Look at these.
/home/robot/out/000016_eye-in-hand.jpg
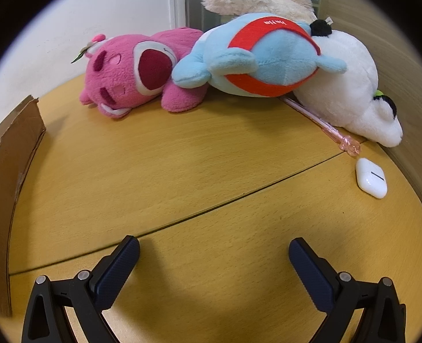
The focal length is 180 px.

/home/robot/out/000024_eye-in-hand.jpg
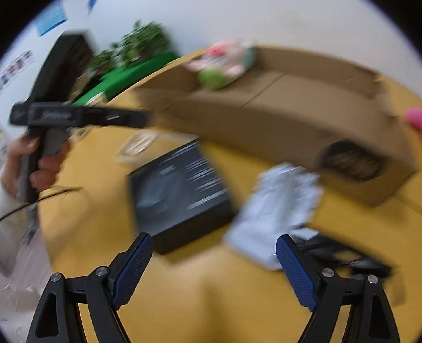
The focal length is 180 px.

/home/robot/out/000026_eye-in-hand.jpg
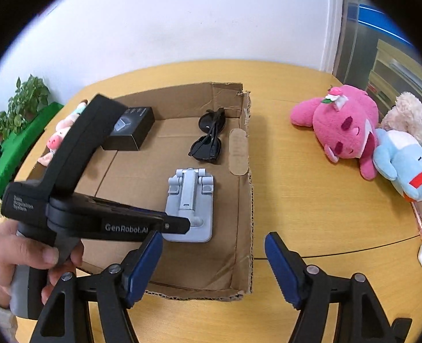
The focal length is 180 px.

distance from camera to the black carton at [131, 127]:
316 mm
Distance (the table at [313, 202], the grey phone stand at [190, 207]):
188 mm
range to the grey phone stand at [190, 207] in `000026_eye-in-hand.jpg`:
219 mm
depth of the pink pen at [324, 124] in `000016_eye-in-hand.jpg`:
197 mm
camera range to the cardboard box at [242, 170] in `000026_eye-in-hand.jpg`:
199 mm
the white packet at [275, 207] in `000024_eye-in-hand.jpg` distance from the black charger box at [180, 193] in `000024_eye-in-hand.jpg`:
95 mm
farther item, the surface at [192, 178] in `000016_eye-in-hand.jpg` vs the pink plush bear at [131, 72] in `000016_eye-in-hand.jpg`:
the pink plush bear at [131, 72] in `000016_eye-in-hand.jpg`
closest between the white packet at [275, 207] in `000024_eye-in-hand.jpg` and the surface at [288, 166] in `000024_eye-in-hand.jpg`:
the white packet at [275, 207] in `000024_eye-in-hand.jpg`
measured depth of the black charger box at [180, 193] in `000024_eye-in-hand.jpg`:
175 mm
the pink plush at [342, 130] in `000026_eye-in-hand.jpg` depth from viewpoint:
235 mm
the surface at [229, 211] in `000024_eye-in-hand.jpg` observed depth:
172 mm
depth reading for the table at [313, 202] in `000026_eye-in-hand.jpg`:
242 mm
